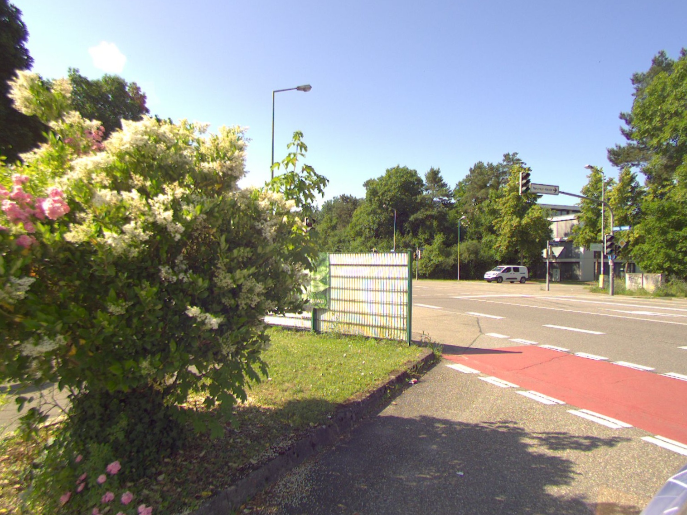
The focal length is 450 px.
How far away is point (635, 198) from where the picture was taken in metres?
41.4

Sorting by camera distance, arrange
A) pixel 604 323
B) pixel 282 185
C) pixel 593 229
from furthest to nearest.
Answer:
pixel 593 229, pixel 604 323, pixel 282 185

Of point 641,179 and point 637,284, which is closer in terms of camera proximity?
point 637,284

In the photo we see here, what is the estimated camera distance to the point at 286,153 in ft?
12.6

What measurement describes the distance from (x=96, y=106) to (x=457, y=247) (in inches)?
2244

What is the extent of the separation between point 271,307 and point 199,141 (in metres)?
6.80

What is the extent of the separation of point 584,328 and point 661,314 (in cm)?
400

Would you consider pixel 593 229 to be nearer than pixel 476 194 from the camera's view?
Yes

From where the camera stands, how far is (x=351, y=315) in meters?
8.03

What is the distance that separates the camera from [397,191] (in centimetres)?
6324

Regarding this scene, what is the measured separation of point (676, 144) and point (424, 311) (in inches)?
1256

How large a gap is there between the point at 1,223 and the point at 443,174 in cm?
6524

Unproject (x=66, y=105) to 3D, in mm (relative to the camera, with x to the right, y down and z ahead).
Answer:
(-1687, -887, 2658)

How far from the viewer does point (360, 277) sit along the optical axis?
26.1 ft

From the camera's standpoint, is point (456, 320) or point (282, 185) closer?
point (282, 185)

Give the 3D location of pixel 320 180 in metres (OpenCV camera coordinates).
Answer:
(-0.20, -0.64, 3.86)

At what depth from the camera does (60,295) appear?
2137mm

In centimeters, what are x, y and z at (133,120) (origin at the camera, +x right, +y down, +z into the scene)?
(-111, -70, 234)

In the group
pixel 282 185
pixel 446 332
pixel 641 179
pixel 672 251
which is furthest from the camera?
pixel 641 179

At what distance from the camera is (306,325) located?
8517 mm

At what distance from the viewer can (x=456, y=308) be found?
13852 millimetres

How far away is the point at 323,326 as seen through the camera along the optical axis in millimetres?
8289

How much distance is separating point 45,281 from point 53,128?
864 mm
